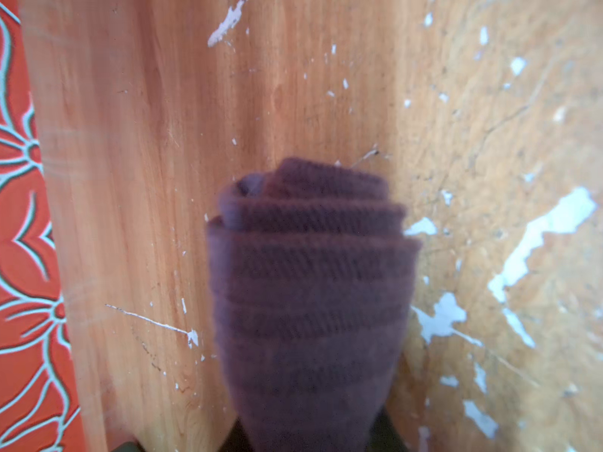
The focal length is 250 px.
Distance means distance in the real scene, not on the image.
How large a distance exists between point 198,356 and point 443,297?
0.163m

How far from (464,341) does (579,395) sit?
0.085ft

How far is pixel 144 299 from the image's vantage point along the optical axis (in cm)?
22.0

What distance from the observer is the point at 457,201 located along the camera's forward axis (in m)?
0.072

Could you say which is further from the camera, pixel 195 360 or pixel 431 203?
pixel 195 360

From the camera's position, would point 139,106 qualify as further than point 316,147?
Yes

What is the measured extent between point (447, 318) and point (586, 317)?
31 mm

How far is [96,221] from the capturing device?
0.266 metres

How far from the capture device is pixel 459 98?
68 mm

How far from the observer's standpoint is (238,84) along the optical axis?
4.67 inches

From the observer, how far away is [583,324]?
61 mm

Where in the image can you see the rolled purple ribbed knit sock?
(313,281)

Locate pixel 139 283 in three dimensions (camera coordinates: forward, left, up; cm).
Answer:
(22.1, 13.7, -4.5)

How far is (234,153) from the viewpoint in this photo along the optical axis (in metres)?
0.127

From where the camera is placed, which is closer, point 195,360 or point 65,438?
point 195,360

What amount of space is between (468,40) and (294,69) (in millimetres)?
59

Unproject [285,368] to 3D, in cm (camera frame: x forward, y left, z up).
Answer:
(5.3, 0.3, -2.7)

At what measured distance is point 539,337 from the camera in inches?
2.60
